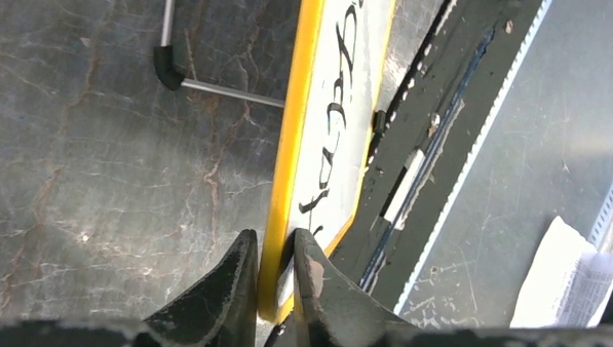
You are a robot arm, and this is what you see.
From where this photo was taken, how far away is the spot at 2,58 (centimetres)? Roughly is fine. Format: JSON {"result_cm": 20}
Give me the direct distance from the spot at 343,60 to the spot at 2,58. Answer in centimetres. Roughly is fine. Format: JSON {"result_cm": 16}
Relative to the camera, is the spot at 428,45 nearer than the spot at 510,176? Format: JSON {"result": true}
How far away does the spot at 435,202 sit from the point where this was shot (centimetres)? Roughly is fine. Format: JSON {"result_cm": 42}
